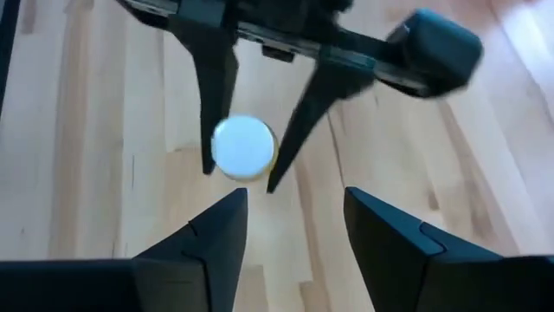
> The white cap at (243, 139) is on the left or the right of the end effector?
Left.
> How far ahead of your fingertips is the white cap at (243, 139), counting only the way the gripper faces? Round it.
~2 cm.
